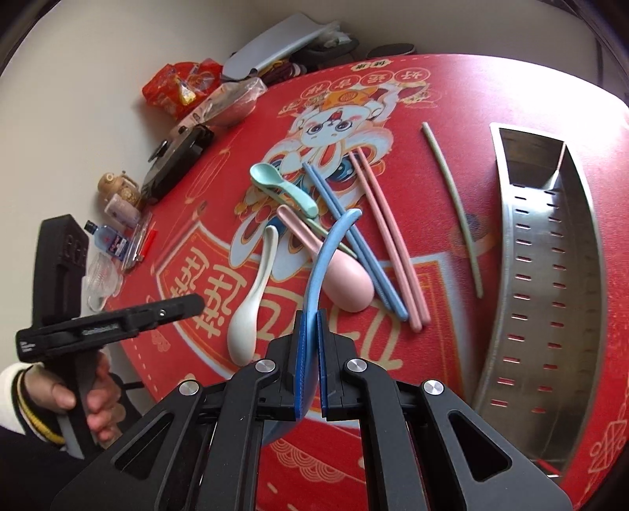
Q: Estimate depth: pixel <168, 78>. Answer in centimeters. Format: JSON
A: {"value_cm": 54.6}
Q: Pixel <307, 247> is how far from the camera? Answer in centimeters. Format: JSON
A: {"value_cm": 23.8}
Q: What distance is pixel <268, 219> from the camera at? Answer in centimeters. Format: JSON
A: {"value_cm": 29.2}
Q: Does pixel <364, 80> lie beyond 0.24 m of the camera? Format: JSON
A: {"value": true}
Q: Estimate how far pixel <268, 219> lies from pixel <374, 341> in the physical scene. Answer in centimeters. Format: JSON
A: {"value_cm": 19.1}
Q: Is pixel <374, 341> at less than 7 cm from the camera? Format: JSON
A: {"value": false}
